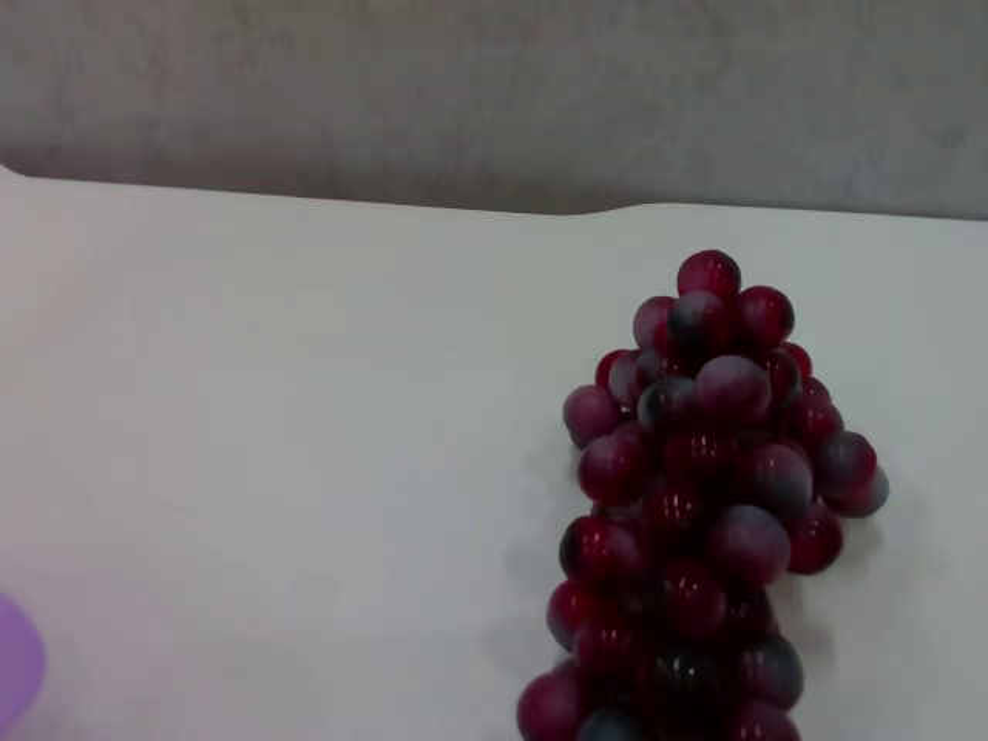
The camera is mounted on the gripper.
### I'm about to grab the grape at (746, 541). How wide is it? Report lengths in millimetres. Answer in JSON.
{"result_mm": 17}

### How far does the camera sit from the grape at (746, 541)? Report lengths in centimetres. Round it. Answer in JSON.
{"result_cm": 21}

